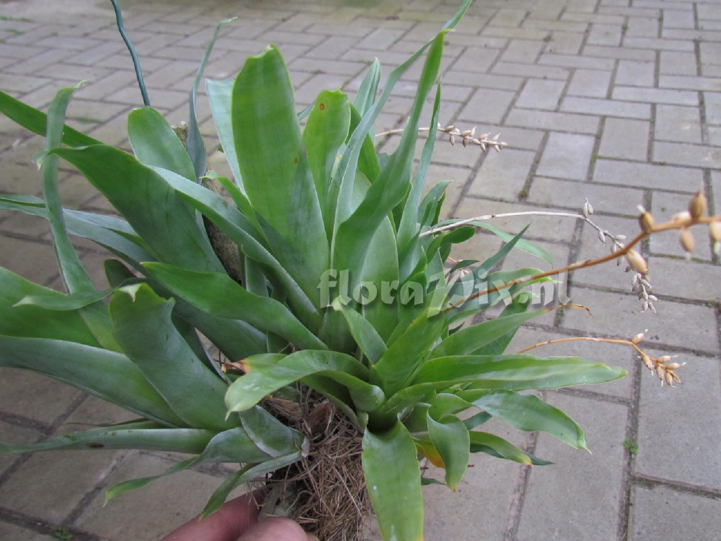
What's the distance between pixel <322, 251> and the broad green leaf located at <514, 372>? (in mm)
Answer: 133 millimetres
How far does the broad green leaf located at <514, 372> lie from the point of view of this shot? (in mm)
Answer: 471 millimetres
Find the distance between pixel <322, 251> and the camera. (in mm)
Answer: 492 millimetres
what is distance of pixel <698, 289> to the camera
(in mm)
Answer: 999 millimetres
